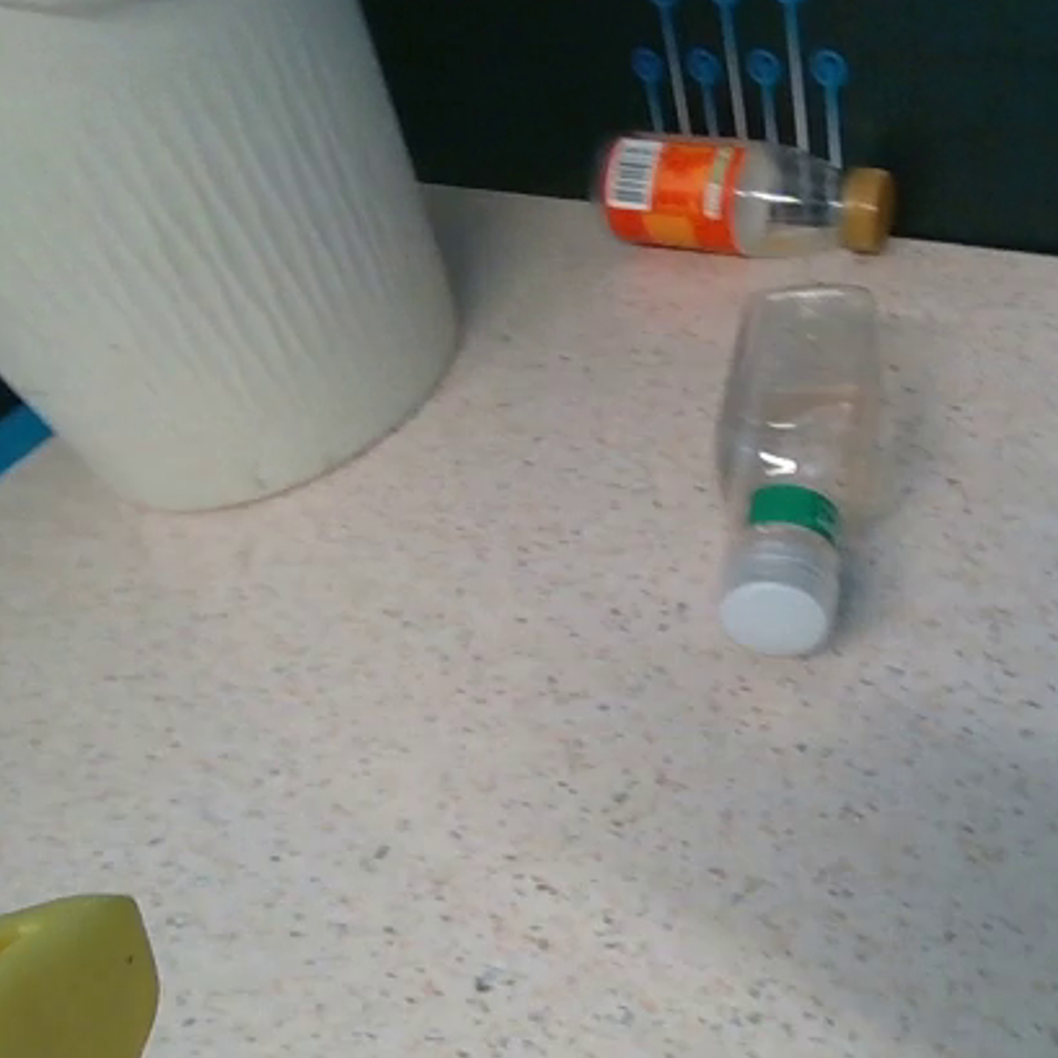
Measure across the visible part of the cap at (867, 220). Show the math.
Actual size ~ 4.0 cm
Edge pixels: (867, 169), (867, 252)
Apparent size = 252 - 169 = 83 px
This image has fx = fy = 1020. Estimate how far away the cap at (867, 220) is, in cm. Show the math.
Distance from the camera = focal length * actual size / apparent size = 1020 * 4.0 / 83 = 49.2 cm
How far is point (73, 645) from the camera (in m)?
0.462
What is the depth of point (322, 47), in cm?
41.8
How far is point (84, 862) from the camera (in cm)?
37.4
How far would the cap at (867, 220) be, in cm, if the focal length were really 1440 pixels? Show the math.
Distance from the camera = focal length * actual size / apparent size = 1440 * 4.0 / 83 = 69.4 cm
